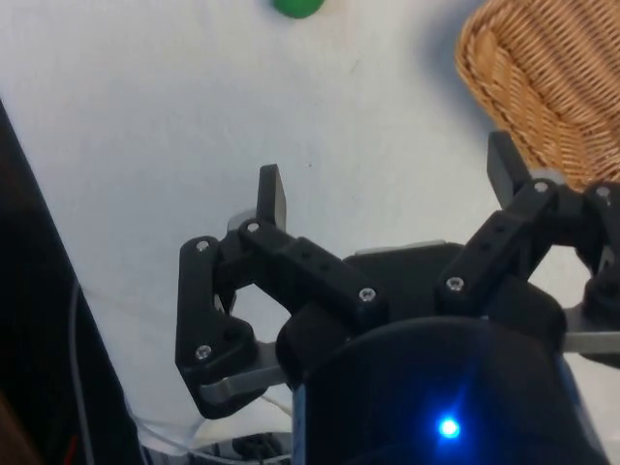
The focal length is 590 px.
Measured from the camera, the basket near 542,86 is 461mm away.
Relative to the camera, the surface at 127,212 sits at a depth of 581mm.
The image puts the surface at 322,187 at a depth of 551mm.
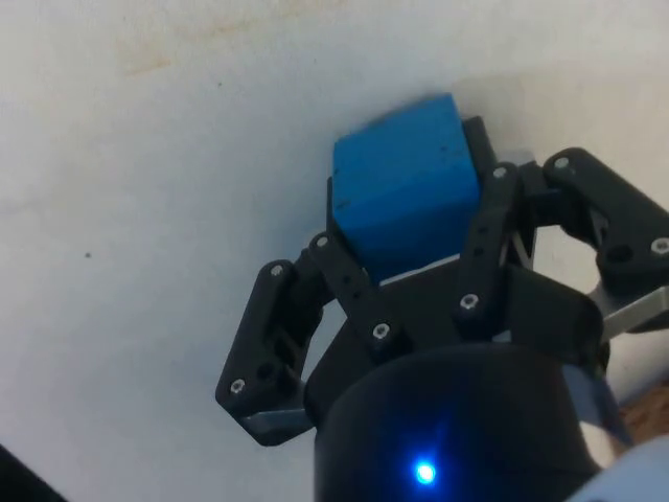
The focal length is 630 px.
Measured from the camera, the surface at 518,73 is 247mm away.
Relative to the camera, the surface at 582,108 sits at a depth of 255mm.
The image puts the surface at 232,176 at a depth of 286mm.
